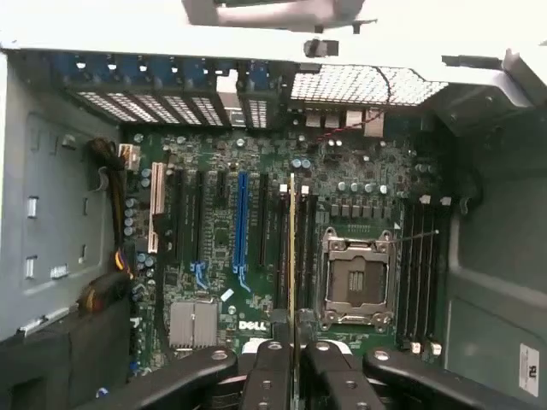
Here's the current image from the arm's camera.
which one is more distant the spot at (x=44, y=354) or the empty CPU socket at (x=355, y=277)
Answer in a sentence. Given the spot at (x=44, y=354) and the empty CPU socket at (x=355, y=277), the farther one from the lens is the empty CPU socket at (x=355, y=277).
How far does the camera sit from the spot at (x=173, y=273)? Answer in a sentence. Seen from the camera, the spot at (x=173, y=273) lies at a depth of 332 millimeters.
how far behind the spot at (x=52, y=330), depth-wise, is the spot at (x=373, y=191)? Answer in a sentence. The depth gap between the spot at (x=52, y=330) and the farther spot at (x=373, y=191) is 114 millimeters.
